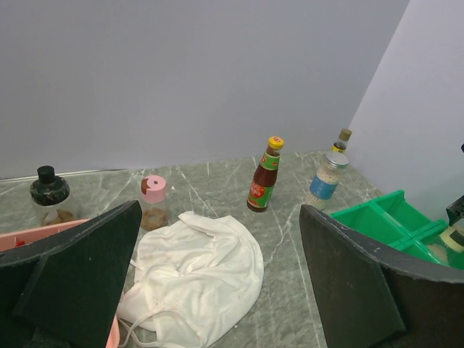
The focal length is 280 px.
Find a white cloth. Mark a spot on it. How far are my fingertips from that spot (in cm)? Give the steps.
Where the fingertips would meet: pixel (219, 209), depth ~ 14.9 cm
White cloth: pixel (200, 266), depth ~ 52.3 cm
Forward = object depth - fingertip depth = 52.3 - 14.9 = 37.4 cm
Right of the fingertips ~ -5.1 cm
Down from the fingertips ~ 14.9 cm
Straight-line distance = sqrt(forward**2 + right**2 + down**2) = sqrt(37.4**2 + (-5.1)**2 + 14.9**2) = 40.6 cm
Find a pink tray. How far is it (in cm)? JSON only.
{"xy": [27, 235], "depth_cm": 44.5}
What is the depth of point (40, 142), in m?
0.621
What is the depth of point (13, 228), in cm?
54.0
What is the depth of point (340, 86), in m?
0.842
